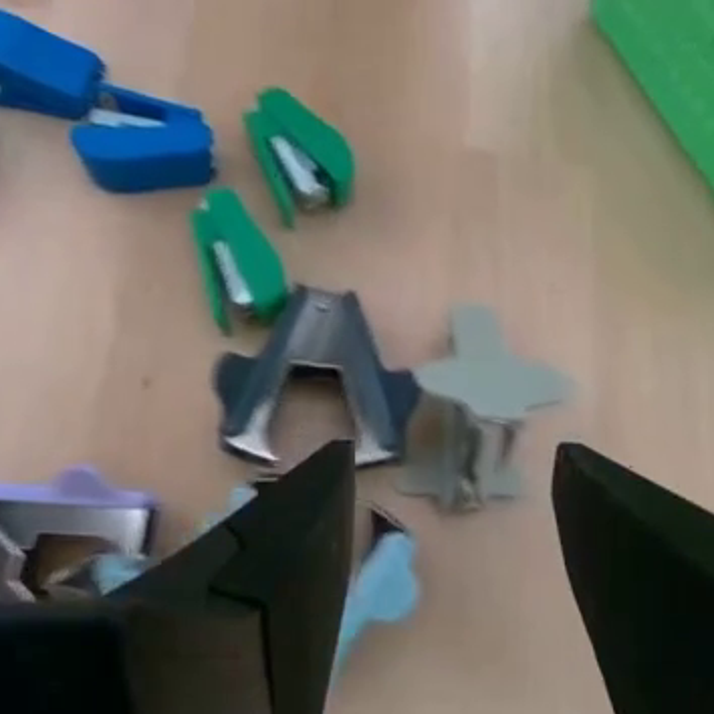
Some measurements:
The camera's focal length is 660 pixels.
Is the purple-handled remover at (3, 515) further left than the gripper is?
Yep
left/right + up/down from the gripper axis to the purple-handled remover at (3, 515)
0.105 m to the left, then 0.031 m down
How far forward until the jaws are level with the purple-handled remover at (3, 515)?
0.035 m
